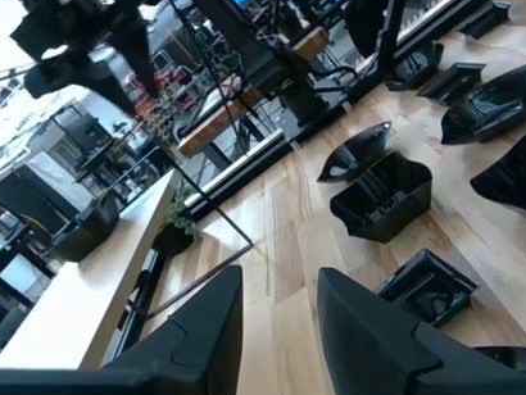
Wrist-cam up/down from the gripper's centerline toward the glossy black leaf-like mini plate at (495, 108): Up.
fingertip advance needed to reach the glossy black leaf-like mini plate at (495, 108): 33.1 cm.
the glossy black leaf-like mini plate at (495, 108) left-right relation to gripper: Right.
